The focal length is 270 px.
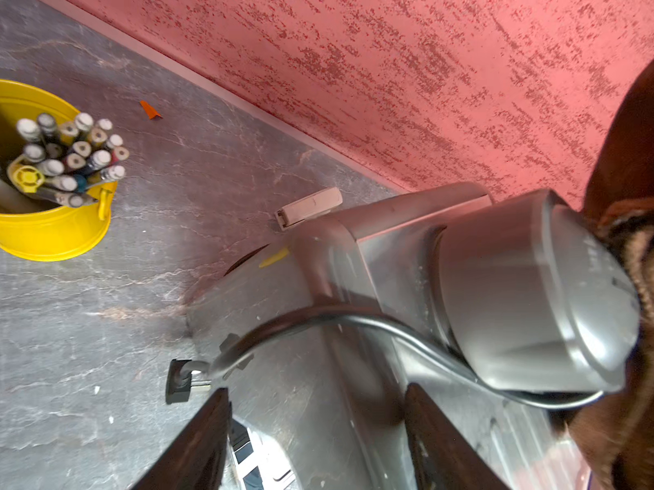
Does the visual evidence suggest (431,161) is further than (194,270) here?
Yes

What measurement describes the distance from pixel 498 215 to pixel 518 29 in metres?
0.354

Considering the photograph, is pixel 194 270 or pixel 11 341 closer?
pixel 11 341

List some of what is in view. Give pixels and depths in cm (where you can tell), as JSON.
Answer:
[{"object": "orange scrap", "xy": [150, 110], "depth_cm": 33.6}, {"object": "plug", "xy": [177, 381]}, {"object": "black cord", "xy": [352, 318]}]

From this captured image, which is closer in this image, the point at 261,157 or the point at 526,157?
the point at 261,157

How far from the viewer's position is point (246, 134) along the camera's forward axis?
412 mm

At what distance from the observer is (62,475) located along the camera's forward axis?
0.221 meters

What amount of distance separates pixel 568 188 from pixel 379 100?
47.8 centimetres

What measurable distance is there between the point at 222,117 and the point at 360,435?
1.363 feet

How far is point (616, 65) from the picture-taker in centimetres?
36.3

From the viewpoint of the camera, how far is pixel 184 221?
329 millimetres

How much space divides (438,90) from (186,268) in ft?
1.367

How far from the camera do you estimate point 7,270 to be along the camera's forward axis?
0.759 ft

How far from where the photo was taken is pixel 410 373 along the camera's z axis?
0.104 metres

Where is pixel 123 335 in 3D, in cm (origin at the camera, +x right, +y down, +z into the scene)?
(-20.4, 8.5, 26.7)

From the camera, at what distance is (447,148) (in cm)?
51.8

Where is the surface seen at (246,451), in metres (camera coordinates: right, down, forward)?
(-0.081, 0.193, 0.273)

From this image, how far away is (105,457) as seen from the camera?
0.239 meters
